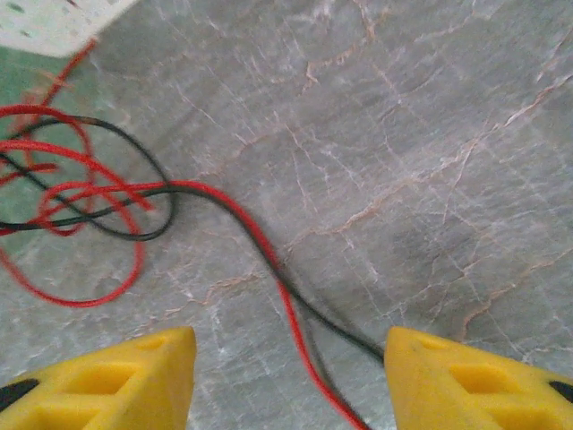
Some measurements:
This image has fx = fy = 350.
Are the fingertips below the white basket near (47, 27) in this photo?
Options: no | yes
yes
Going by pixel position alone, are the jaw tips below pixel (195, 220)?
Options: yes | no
yes
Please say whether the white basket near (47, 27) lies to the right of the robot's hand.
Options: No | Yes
No
